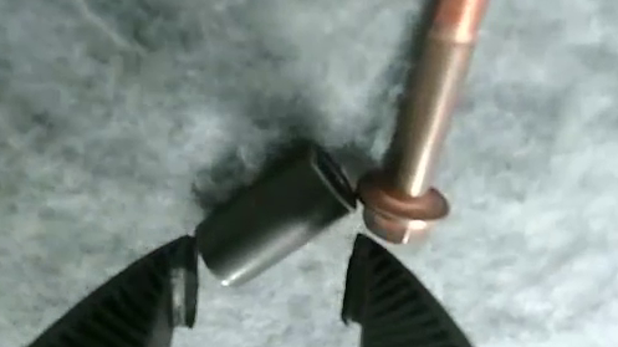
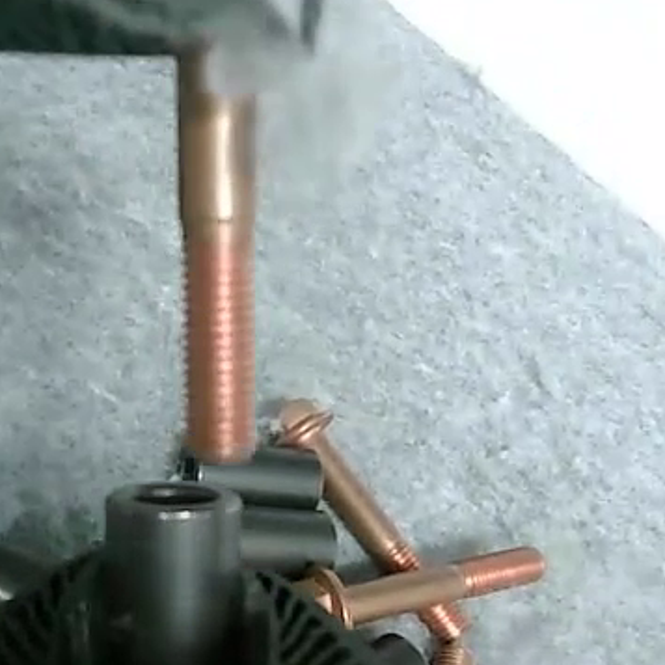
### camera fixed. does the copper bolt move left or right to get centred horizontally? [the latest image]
right

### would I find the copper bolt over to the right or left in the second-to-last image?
right

